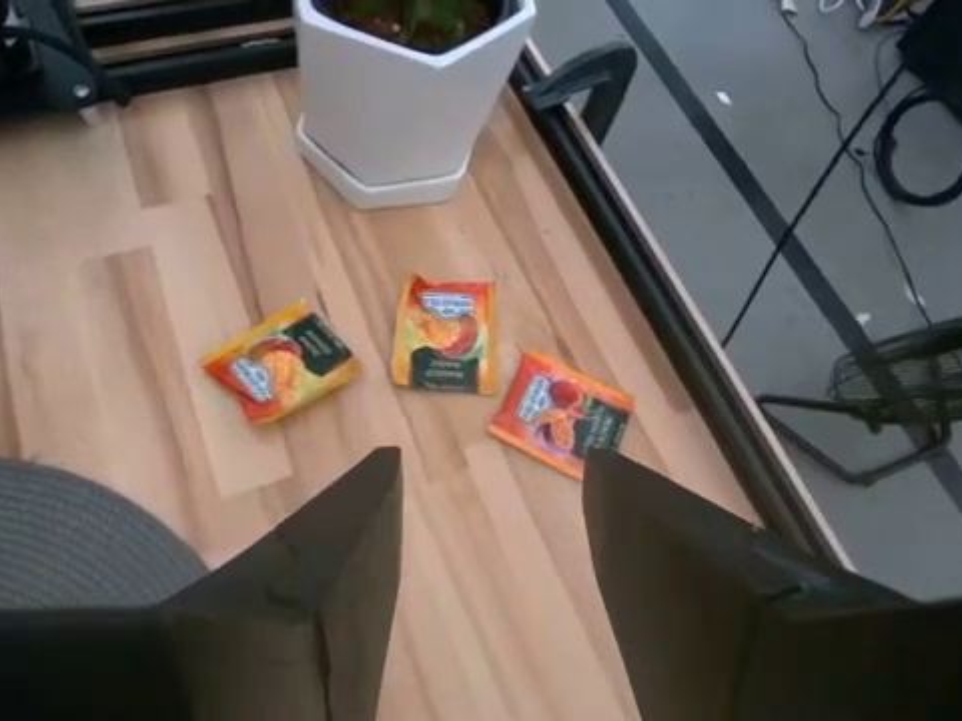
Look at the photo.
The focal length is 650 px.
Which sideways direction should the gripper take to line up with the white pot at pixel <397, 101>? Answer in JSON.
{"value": "left"}
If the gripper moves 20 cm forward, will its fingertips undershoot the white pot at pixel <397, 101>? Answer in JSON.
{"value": true}
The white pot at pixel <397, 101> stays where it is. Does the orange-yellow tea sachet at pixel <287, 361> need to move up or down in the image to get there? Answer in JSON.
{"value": "up"}
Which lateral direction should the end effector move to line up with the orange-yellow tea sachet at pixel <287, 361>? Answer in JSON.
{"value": "left"}
